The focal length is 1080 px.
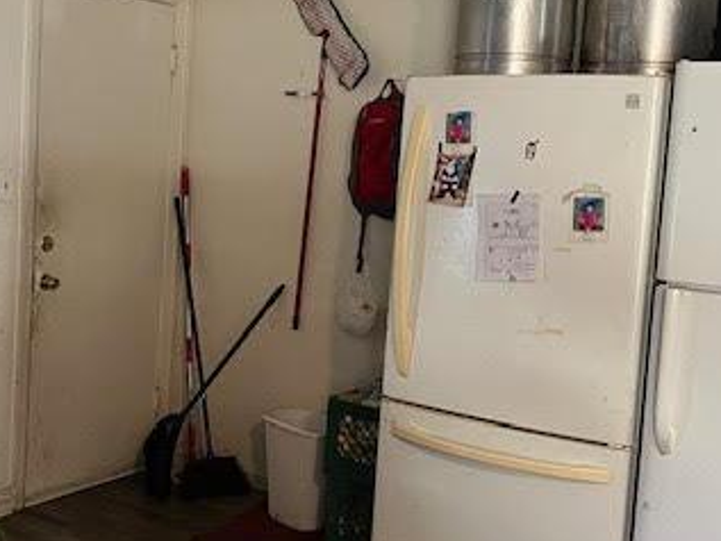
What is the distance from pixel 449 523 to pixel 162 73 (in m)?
2.24

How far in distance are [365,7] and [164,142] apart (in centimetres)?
102

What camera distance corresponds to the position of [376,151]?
12.5 feet

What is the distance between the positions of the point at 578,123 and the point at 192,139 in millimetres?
2106

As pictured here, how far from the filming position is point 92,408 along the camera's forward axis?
4230mm

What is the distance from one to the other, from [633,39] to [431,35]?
3.50 feet

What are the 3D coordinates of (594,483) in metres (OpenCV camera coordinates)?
(0.59, 0.54, 2.81)

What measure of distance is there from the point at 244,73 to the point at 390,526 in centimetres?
199

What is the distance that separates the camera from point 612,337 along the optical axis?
2786 millimetres

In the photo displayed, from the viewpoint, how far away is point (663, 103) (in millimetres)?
2729

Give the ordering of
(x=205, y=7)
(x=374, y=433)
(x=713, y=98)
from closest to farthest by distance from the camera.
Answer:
(x=713, y=98) → (x=374, y=433) → (x=205, y=7)

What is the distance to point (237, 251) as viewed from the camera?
173 inches

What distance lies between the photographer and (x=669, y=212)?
2712 millimetres

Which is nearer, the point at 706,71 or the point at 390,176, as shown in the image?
the point at 706,71

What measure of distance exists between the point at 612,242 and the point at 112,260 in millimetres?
2177

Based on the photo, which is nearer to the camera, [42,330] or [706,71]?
[706,71]

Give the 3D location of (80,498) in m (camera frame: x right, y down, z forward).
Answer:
(-1.08, 0.88, 4.14)

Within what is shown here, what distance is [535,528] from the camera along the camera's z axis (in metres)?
2.91

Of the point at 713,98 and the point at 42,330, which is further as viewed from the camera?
the point at 42,330

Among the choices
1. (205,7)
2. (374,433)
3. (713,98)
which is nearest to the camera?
(713,98)

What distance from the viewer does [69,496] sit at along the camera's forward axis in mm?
4148

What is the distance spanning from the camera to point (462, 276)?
9.80ft

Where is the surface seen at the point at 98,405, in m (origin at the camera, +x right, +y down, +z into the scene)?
(-1.04, 0.54, 4.26)
